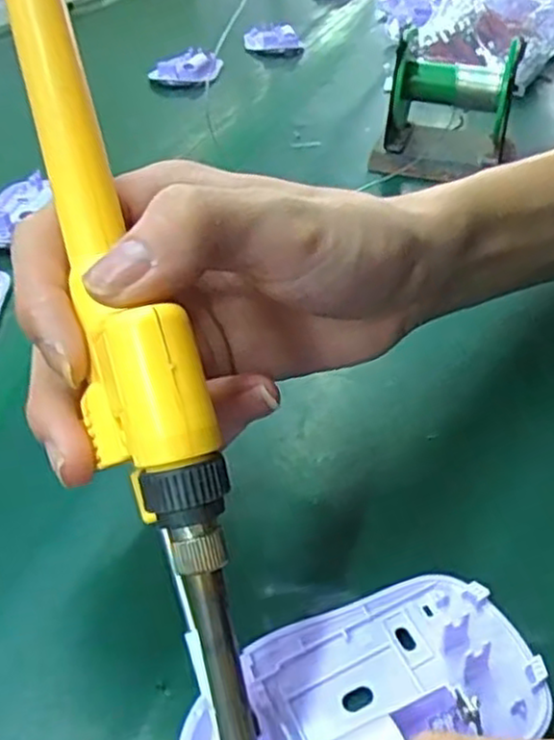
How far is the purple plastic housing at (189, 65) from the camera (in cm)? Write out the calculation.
Edges: (148, 73), (222, 65)
Actual size ≈ 7.0 cm
Apparent size = √((222 − 148)² + (73 − 65)²) = 74 px
Focal length ≈ 730 px
Distance from the camera = focal length × actual size ÷ apparent size = 730 × 7.0 ÷ 74 = 69.1 cm
